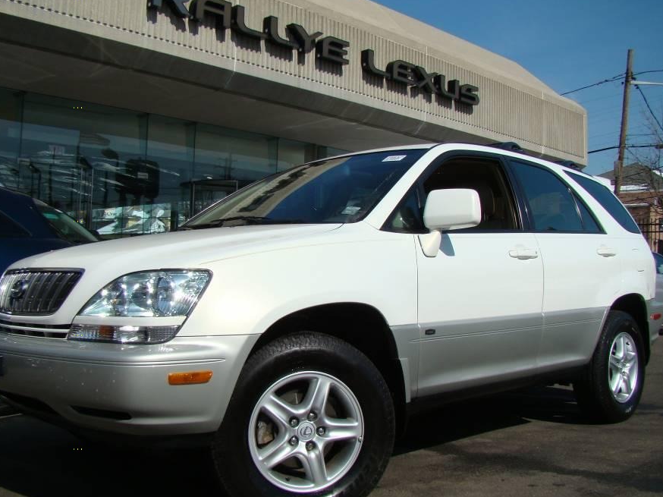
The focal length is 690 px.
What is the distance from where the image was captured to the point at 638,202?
31.5m

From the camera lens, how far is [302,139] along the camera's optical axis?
16.5m

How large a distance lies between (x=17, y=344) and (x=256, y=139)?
44.1 ft

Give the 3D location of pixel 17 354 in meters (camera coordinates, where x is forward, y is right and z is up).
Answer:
(2.87, -1.32, -0.45)

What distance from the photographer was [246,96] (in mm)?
12591

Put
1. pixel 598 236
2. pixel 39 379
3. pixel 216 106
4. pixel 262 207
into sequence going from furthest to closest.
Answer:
pixel 216 106 → pixel 598 236 → pixel 262 207 → pixel 39 379

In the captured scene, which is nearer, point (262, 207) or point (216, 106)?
point (262, 207)

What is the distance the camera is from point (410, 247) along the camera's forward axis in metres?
3.51

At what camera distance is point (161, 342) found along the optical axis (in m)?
2.64

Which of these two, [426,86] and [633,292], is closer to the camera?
[633,292]

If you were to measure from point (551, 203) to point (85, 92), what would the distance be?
10159 millimetres

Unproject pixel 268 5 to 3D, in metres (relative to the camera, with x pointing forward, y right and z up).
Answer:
(12.30, -1.13, 4.32)

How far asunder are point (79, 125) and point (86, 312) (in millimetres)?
11495

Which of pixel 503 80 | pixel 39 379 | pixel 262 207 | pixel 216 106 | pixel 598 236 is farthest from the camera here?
pixel 503 80

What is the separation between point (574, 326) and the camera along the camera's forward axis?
447cm

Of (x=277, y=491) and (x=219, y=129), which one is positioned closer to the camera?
(x=277, y=491)

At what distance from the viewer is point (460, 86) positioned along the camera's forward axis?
52.4 feet

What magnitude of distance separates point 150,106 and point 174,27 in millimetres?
2850

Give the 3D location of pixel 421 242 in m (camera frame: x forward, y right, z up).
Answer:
(3.57, 0.46, 0.03)

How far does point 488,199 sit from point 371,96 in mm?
9954

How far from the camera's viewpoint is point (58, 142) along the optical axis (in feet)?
42.7

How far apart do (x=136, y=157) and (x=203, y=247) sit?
11.8m

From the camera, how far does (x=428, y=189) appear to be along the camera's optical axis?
4.29 metres
